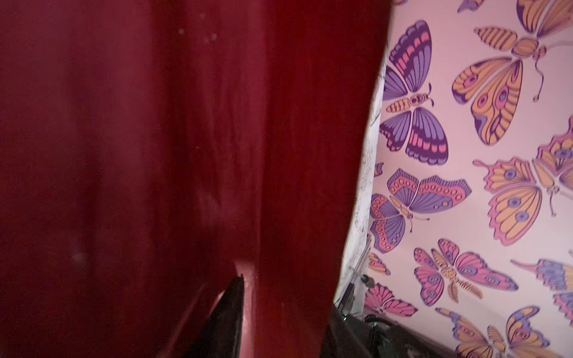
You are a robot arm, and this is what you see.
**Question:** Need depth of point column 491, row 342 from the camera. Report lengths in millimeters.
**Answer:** 530

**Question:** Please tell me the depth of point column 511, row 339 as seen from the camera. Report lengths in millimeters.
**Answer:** 504

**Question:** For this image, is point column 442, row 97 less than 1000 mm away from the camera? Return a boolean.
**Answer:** True

